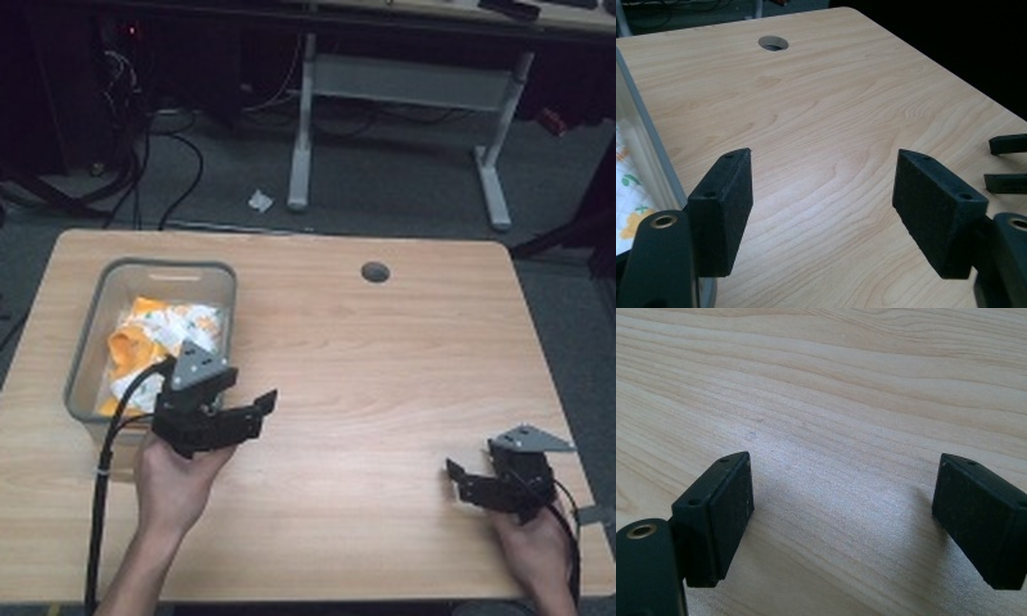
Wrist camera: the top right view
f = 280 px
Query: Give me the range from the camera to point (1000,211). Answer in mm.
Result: Depth: 317 mm.
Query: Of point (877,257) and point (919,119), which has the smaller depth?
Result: Point (877,257) is the nearer one.
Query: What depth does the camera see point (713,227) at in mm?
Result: Somewhere near 69 mm.
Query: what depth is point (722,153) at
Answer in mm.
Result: I'd estimate 282 mm.
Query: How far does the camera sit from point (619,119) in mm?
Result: It's 266 mm away.
